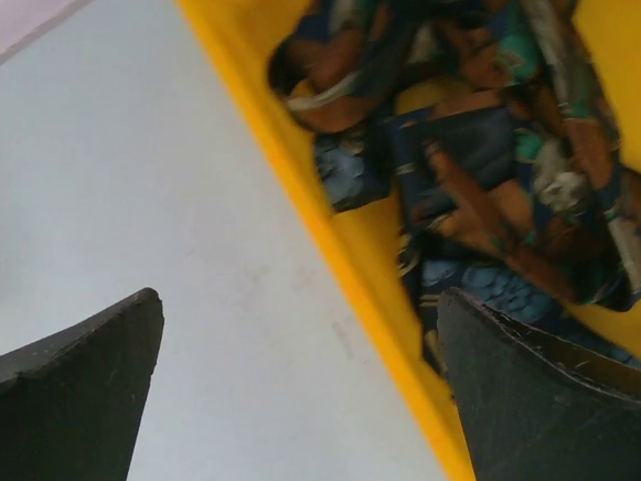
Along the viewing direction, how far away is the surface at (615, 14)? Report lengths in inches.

11.1 in

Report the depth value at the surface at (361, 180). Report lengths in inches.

10.6 in

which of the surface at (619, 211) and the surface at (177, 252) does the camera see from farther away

the surface at (177, 252)

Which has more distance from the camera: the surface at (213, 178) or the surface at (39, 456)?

the surface at (213, 178)

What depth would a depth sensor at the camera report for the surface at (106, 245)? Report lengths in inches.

13.9 in

